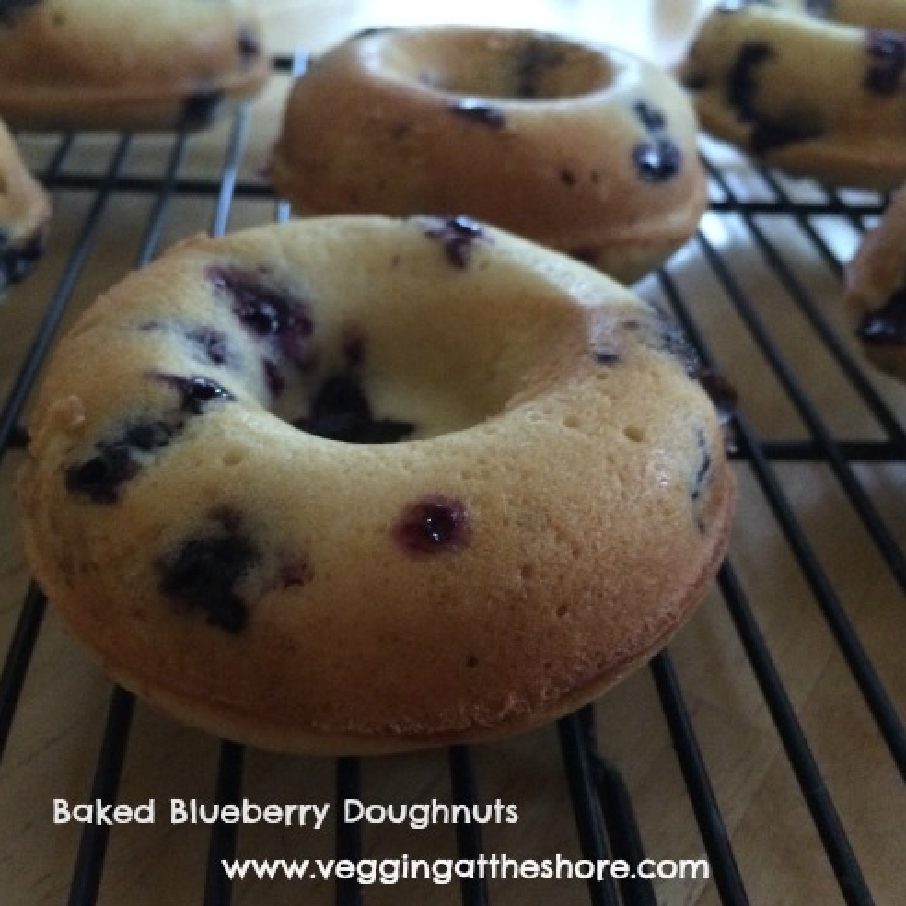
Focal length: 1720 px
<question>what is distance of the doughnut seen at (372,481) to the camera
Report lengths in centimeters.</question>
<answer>18.7 centimetres, roughly.</answer>
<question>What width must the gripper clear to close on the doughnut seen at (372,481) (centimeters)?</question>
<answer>Around 7.9 centimetres, I'd say.</answer>
